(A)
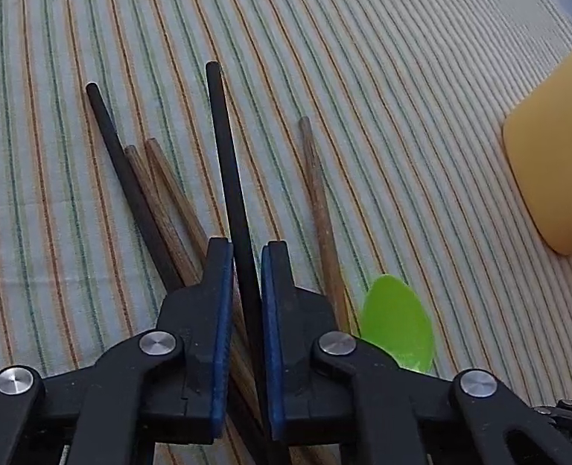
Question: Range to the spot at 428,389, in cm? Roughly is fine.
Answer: 8cm

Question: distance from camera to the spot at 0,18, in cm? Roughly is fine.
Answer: 13cm

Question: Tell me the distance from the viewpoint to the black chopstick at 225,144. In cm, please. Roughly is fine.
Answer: 16cm

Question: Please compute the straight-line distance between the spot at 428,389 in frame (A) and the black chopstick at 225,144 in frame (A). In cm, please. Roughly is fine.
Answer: 11cm

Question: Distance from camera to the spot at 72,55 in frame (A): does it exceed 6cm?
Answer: yes

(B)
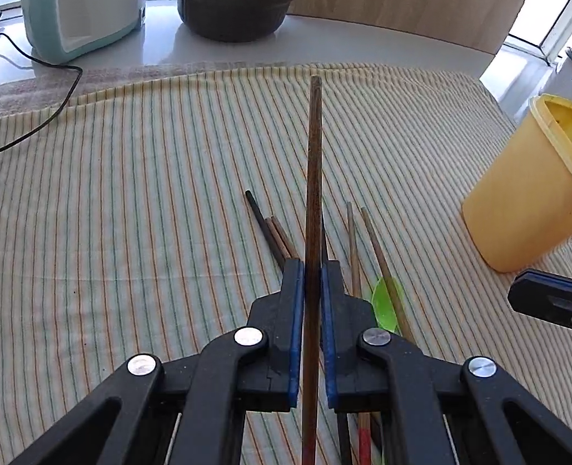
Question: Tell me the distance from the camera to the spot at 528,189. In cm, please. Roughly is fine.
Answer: 22cm

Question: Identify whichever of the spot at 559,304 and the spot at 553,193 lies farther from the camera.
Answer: the spot at 553,193

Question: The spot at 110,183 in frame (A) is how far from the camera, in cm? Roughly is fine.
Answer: 14cm

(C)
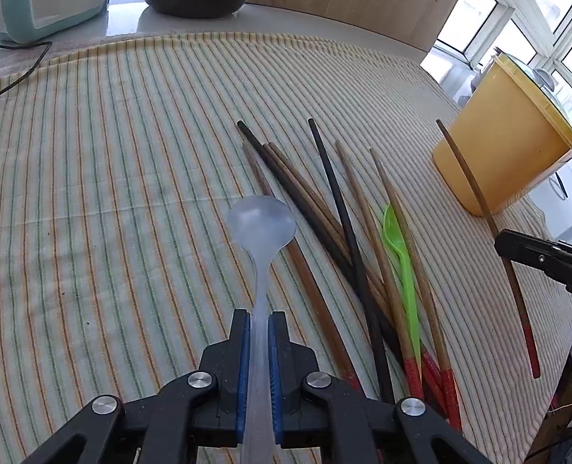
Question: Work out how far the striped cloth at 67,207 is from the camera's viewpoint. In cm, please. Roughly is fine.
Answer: 13cm

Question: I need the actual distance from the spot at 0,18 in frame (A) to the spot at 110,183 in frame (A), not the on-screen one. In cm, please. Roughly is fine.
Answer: 8cm

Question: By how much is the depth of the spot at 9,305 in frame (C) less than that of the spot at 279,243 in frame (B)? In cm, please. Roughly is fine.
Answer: 14cm

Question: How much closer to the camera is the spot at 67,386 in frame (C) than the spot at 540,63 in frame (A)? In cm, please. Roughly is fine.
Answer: 20cm

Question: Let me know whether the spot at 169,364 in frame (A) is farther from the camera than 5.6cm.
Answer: yes

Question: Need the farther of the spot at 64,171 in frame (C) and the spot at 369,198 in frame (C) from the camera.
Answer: the spot at 369,198 in frame (C)

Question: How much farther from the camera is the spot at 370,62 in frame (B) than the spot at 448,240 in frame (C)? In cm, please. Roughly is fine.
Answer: 19cm

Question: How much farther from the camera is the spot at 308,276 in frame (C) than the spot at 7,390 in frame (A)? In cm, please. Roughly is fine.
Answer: 10cm

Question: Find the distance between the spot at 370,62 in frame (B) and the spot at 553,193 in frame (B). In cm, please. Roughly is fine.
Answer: 33cm

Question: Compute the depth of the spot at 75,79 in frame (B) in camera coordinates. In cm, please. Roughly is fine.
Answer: 28cm

